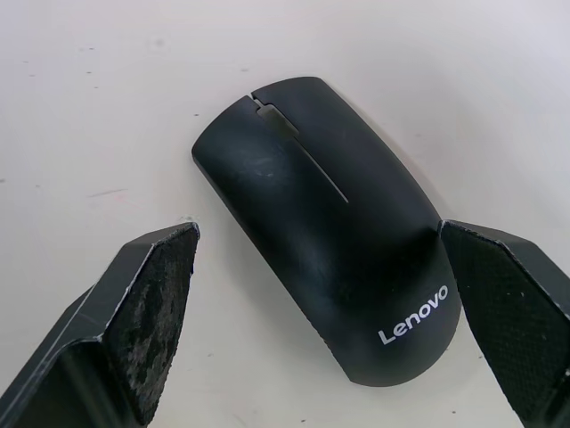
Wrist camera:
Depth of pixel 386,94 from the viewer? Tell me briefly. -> Depth: 0.130 metres.
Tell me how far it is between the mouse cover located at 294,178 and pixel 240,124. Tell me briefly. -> That's roughly 0.027 metres.
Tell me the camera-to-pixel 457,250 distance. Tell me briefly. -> 0.095 metres from the camera.
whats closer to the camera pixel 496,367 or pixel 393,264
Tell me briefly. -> That's pixel 496,367.
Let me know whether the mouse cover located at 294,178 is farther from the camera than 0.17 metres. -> No.
